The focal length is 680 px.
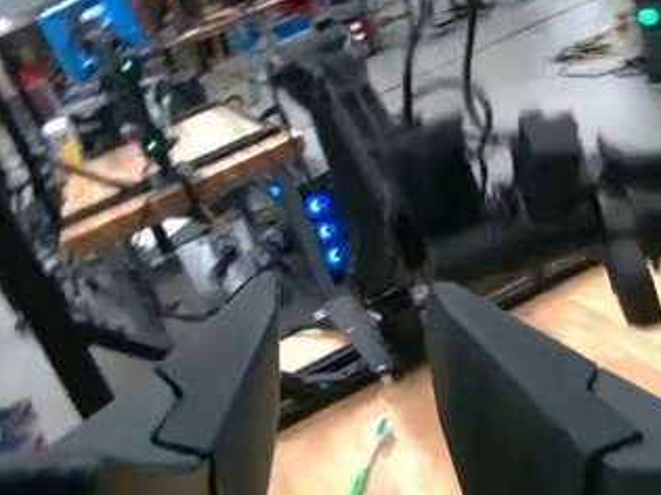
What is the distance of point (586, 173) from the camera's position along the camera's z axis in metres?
0.477

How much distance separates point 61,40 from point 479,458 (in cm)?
353.2

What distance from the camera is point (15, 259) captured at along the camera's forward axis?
66.9 centimetres

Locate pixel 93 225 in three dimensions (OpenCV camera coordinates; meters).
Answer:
(-0.675, -0.064, 1.905)

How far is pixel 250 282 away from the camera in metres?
2.727

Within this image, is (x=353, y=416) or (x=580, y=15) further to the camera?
(x=580, y=15)

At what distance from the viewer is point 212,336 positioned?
3.29 inches

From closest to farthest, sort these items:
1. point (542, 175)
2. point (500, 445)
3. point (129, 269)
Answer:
1. point (500, 445)
2. point (542, 175)
3. point (129, 269)

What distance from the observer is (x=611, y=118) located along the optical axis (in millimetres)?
3488

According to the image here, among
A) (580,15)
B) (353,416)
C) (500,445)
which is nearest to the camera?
(500,445)

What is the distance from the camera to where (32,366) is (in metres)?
3.169

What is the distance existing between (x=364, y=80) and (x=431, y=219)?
179 mm

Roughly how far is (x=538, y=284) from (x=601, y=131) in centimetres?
279.8

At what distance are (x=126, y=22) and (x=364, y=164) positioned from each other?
295.9cm

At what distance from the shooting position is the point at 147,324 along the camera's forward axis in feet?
6.738

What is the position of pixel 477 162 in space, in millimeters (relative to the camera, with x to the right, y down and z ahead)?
(109, -64, 509)

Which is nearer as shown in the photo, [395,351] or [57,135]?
[395,351]

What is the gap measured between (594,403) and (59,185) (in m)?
2.525

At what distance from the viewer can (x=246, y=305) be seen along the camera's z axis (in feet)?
0.312

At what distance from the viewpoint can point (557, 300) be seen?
2.853 feet

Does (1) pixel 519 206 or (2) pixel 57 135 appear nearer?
(1) pixel 519 206

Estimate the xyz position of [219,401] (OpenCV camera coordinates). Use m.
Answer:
(-0.011, 0.015, 0.067)

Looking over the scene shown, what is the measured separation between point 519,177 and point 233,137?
6.104ft
